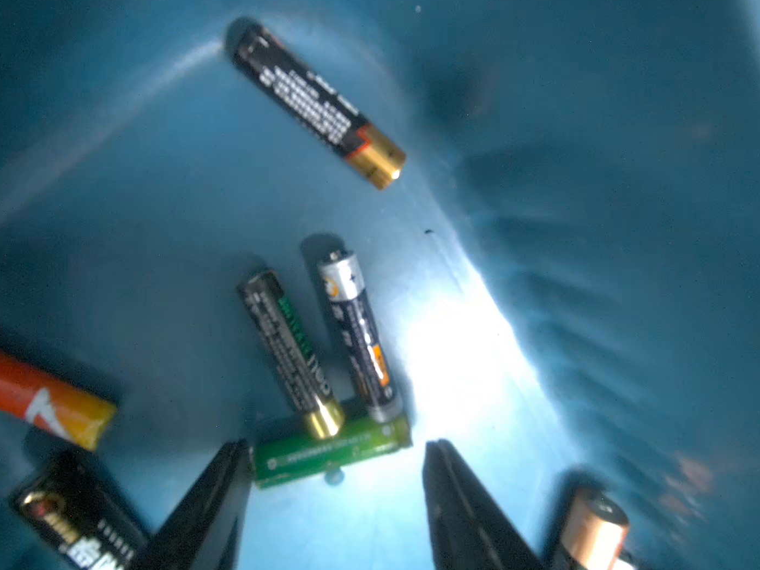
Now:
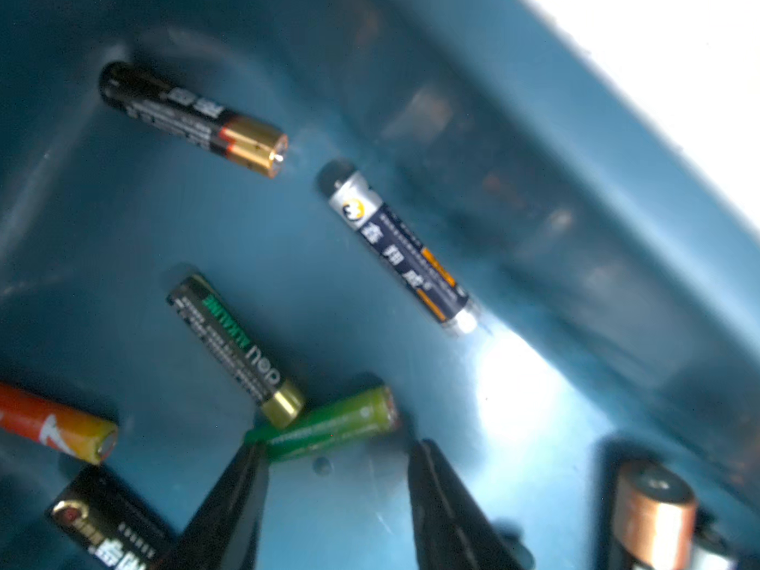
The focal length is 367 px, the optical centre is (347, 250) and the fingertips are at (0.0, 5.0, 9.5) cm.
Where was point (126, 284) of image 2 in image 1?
[181, 261]
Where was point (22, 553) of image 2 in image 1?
out of view
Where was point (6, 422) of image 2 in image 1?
out of view
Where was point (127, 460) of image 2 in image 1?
[117, 449]
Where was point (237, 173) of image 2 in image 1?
[348, 176]
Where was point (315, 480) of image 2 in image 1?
[326, 490]
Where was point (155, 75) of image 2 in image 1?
[286, 53]
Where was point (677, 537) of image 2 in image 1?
[614, 549]
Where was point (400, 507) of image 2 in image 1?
[402, 520]
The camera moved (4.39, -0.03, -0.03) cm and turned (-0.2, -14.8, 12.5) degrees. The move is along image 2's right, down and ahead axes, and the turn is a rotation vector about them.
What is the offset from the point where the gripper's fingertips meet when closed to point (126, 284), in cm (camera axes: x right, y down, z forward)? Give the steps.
In image 1: (181, 261)
Lens distortion: small
With the camera's turn undone = (181, 261) rotated by (0.2, 14.8, -12.5) degrees = (290, 282)
Disparity in x = 290 - 126 = 164 px
Pixels from centre = 290 - 347 = -57 px
Depth = (focal length · move right - pixels from centre · move ahead) / disparity = (367 · 4.39 - (-57) · (-0.03)) / 164 = (1611.13 - 1.71) / 164 = 1609.42 / 164 = 9.8 cm
Right of the camera = (x - centre x) · depth / focal length = (126 - 347) · 9.8 / 367 = -5.9 cm
Down from the camera = (y - centre y) · depth / focal length = (284 - 250) · 9.8 / 367 = 0.9 cm
From the fingertips = (right, down, depth) - fingertips = (-5.9, 0.9, 9.8) - (0.0, 5.0, 9.5) = (-5.9, -4.1, 0.3) cm
If I closed now, would that point be between the fingertips? no
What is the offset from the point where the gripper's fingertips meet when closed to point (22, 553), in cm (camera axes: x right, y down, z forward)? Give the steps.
In image 1: out of view, so can't triangulate
Depth ≈ 10.4 cm
Right of the camera ≈ -9.3 cm
Down from the camera ≈ 8.1 cm
From the fingertips = (right, down, depth) - fingertips = (-9.3, 8.1, 10.4) - (0.0, 5.0, 9.5) = (-9.3, 3.1, 0.9) cm
If I closed now, would that point be between the fingertips? no
